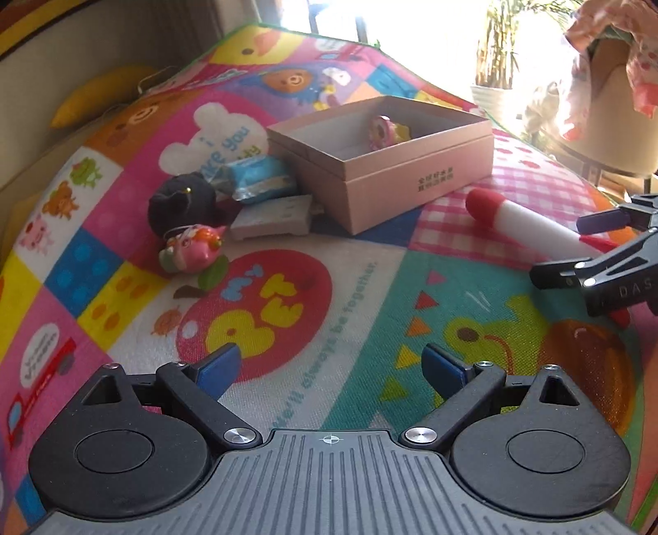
What's farther from the viewpoint: the spot at pixel (569, 314) or the spot at pixel (443, 77)?
spot at pixel (443, 77)
Work out which of the spot at pixel (473, 323) and the spot at pixel (126, 51) is closer to the camera.
spot at pixel (473, 323)
Let me check the distance from the spot at pixel (569, 314) to the spot at pixel (432, 21). I need it in mm. Just the number.
2503
Which one is more in the foreground, the spot at pixel (394, 312) or the spot at pixel (432, 21)?
spot at pixel (394, 312)
Is the spot at pixel (120, 239) less than 180 millimetres out from the lens? (yes/no)
no
Next, the distance between the spot at pixel (394, 312) and the spot at pixel (126, 51). I need it in mm. Just the number.
1326
